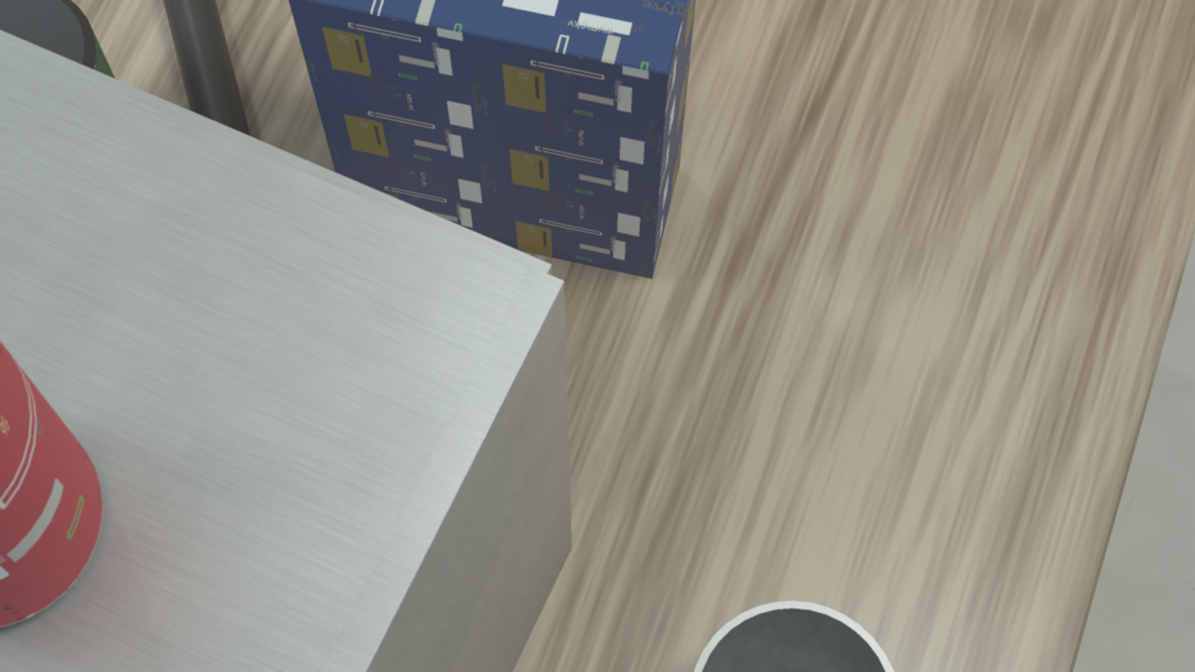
Q: how far away is the spot at pixel (897, 183) from the camera in this shot
A: Estimated at 0.95 meters.
Q: Can you tell how far the spot at pixel (46, 431) is from the camera?
A: Roughly 0.50 meters from the viewpoint.
Q: In this picture, how far from the camera is the spot at pixel (560, 581)?
A: The spot at pixel (560, 581) sits about 0.87 meters away.
Q: How far into the scene is the spot at pixel (422, 109), counting from the camera?
A: Estimated at 0.82 meters.
Q: Measure the straight-line distance from the spot at pixel (620, 497) to the spot at pixel (560, 581).
A: About 0.05 meters.
Q: Could you tell me how far apart the spot at pixel (46, 431) and the spot at pixel (897, 183) really are?
A: My estimate is 0.54 meters.
